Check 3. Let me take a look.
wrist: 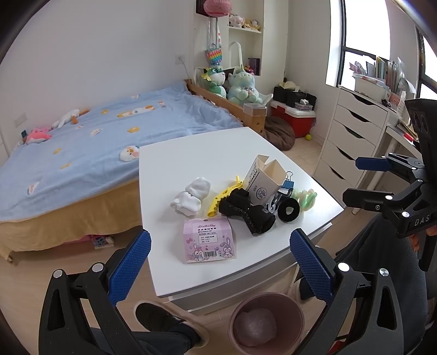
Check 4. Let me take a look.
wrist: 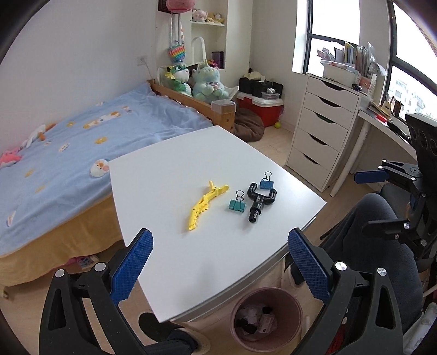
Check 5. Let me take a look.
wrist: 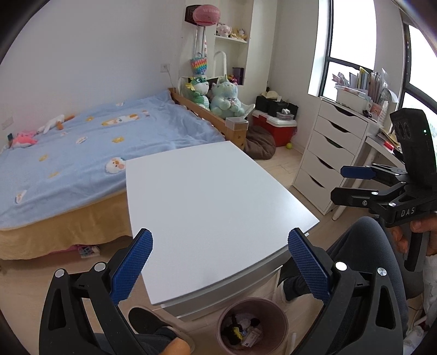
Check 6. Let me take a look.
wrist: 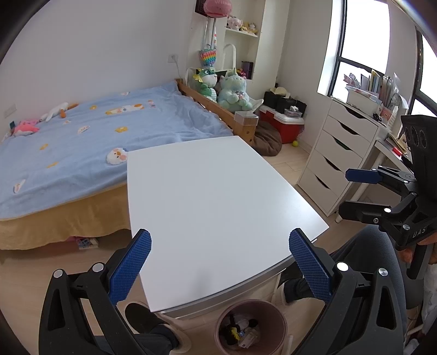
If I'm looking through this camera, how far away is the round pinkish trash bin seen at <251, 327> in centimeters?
44.1
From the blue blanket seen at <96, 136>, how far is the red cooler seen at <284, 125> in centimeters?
151.6
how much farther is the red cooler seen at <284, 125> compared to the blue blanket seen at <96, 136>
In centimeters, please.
86.0
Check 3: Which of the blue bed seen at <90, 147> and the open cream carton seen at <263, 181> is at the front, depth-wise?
open cream carton
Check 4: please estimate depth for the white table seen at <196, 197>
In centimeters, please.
29.1
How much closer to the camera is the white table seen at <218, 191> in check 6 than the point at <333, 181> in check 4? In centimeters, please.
69.2
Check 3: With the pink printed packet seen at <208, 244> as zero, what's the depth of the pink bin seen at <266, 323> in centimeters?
22.2
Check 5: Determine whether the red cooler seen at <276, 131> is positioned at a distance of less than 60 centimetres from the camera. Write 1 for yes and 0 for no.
0
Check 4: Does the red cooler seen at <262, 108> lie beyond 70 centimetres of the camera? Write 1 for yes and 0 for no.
1
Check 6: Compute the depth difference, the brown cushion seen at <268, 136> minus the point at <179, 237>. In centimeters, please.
121.8
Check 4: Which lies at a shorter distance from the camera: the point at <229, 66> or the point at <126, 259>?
point at <126, 259>
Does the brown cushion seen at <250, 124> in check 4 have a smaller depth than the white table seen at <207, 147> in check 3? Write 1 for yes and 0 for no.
0
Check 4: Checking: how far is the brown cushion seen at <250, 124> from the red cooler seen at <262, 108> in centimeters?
21.3
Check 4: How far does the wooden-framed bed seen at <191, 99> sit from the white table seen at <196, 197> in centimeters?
57.5
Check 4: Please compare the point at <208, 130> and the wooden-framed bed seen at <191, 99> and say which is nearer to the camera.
point at <208, 130>
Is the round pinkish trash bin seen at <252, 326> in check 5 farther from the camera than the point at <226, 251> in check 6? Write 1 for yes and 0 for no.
1
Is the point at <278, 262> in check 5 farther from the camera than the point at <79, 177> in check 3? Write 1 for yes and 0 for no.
0
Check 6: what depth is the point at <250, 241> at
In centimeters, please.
25.1
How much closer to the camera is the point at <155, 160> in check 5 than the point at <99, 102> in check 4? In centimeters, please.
59.2
